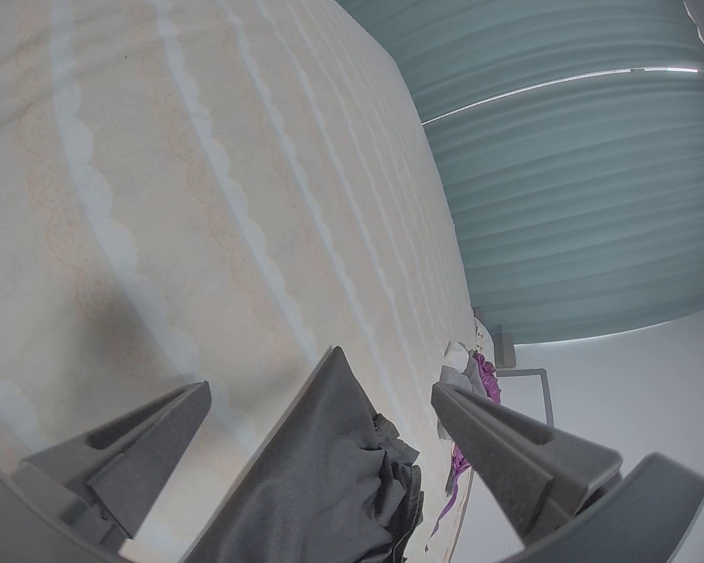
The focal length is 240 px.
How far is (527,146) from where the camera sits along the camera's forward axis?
1.105 meters

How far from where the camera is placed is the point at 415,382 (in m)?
0.370

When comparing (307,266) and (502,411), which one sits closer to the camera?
(502,411)

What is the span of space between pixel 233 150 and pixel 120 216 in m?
0.088

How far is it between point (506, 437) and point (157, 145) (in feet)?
0.621

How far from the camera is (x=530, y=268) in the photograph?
142.6 centimetres

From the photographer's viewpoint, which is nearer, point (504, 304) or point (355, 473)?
point (355, 473)

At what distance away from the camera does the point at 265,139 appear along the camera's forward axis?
16.2 cm

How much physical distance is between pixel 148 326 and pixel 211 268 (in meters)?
0.045

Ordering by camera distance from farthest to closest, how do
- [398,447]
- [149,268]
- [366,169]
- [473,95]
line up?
[473,95] → [366,169] → [398,447] → [149,268]

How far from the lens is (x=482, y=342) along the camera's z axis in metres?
1.303

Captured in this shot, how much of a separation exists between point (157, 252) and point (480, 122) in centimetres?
162.0

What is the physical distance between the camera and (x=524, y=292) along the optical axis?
59.80 inches

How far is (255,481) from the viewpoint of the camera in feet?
0.353

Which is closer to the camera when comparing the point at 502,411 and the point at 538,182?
the point at 502,411

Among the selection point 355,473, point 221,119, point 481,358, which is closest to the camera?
point 221,119

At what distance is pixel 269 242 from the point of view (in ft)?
0.516

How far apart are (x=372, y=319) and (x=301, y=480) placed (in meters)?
0.173

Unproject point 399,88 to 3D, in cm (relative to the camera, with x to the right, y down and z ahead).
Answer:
(20.7, -75.0, 78.8)

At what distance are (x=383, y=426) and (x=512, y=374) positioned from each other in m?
1.704

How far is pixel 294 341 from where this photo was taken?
16.5 centimetres

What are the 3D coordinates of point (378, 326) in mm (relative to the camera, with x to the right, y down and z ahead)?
(31, 52, 279)

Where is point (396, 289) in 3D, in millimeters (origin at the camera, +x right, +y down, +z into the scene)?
(62, 12, 339)
